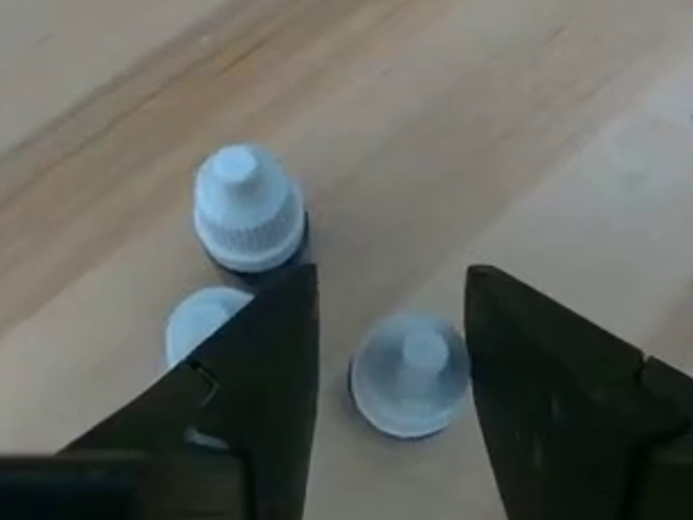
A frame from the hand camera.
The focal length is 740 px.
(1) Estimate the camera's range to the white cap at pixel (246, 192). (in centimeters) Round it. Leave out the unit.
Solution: 11
